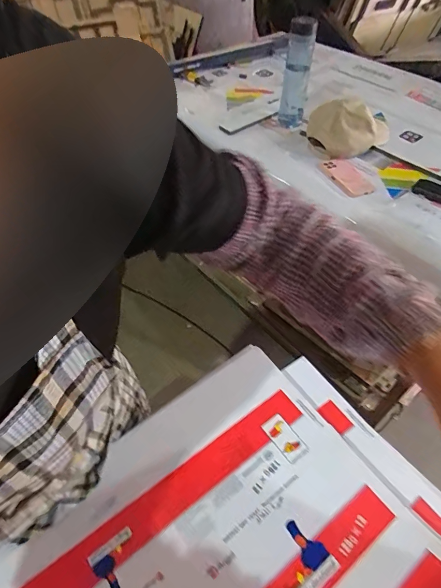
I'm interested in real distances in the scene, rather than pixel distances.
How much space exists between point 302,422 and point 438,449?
106.4 centimetres

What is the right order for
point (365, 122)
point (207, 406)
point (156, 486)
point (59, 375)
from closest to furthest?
point (59, 375), point (156, 486), point (207, 406), point (365, 122)

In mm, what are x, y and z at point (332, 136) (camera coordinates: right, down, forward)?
(317, -446, 1038)

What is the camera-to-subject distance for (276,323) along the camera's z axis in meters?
1.579

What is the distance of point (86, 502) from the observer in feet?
1.513

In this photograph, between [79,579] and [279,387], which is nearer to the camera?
[79,579]

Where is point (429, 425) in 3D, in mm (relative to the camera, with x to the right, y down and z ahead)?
(743, 466, 1301)

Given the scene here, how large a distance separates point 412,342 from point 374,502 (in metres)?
0.329

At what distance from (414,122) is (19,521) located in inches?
57.61

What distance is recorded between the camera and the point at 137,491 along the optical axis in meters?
0.474

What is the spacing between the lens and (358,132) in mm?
1011

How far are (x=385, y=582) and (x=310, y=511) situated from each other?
0.329 ft

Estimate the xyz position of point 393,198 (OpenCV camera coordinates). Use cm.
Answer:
(45.3, -25.1, 96.2)

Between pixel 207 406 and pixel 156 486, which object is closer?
pixel 156 486

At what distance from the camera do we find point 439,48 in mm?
2167

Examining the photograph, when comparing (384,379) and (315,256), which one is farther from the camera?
(384,379)

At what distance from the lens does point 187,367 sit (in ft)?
5.625

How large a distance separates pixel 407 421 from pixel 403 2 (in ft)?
7.503

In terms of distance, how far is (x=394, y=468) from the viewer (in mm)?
517

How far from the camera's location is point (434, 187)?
941mm

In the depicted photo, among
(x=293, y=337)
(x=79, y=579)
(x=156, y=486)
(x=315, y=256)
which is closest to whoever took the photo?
(x=315, y=256)

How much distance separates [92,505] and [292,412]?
0.292m

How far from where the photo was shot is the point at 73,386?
250 millimetres
